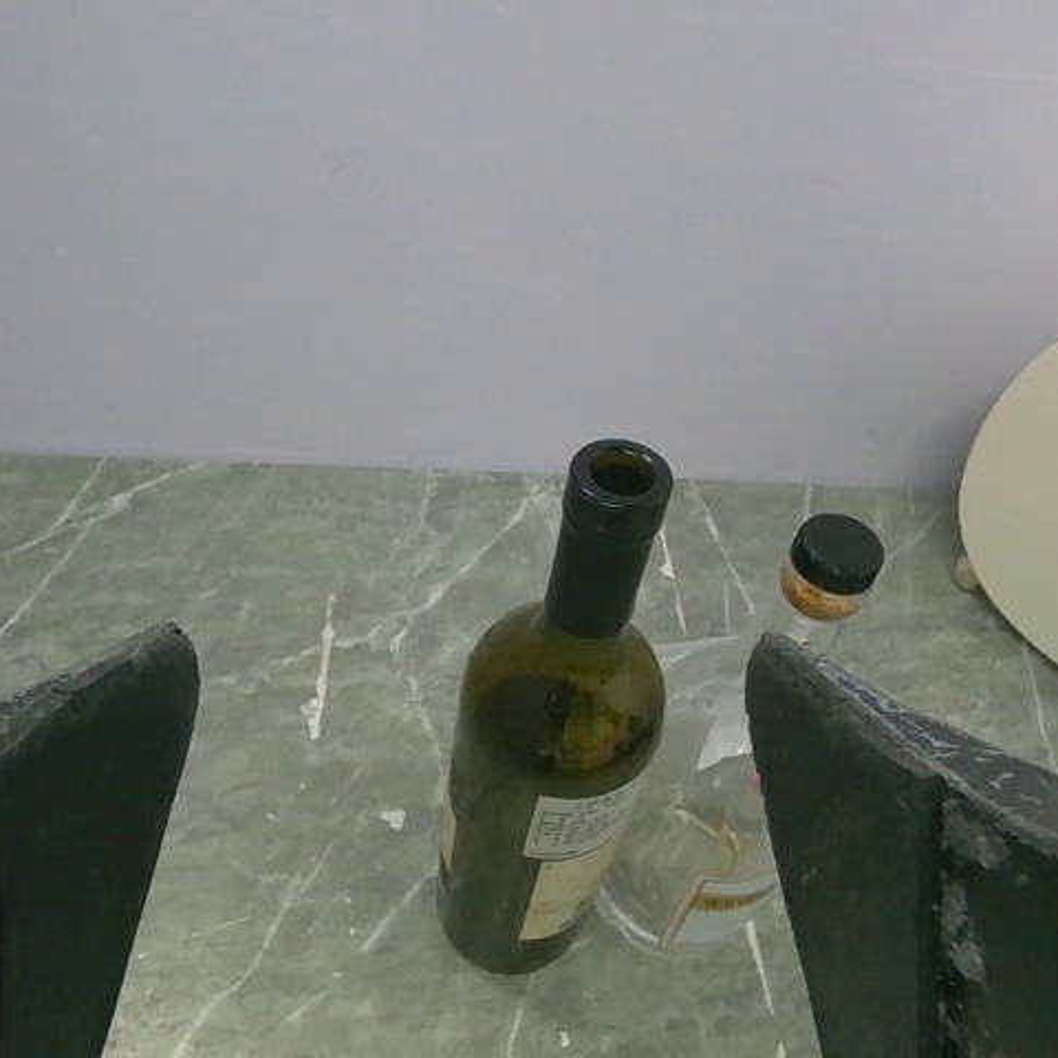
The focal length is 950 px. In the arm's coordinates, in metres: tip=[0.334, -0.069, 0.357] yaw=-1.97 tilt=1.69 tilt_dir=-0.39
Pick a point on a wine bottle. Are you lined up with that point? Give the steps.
Wine bottle: pixel (565, 682)
Spot straight below the gripper: below the picture
Offset right in the picture ≈ 0.041 m
Offset up in the picture ≈ 0.095 m
Picture right, in the arm's axes = (cos(yaw), sin(yaw)) = (cos(-1.97), sin(-1.97)) = (-0.389, -0.921)
Picture up, in the arm's axes = (-sin(yaw), cos(yaw)) = (0.921, -0.389)
Move = offset right × picture right + offset up × picture up = 0.041 × (-0.389, -0.921) + 0.095 × (0.921, -0.389) = (0.072, -0.075) m
Target = tip + move = (0.334, -0.069) + (0.072, -0.075) = (0.406, -0.144) m
Length of the move = √(0.072² + (-0.075)²) = 0.104 m
Lined up (within 0.02 m)? 0.104 ≥ 0.02, so no
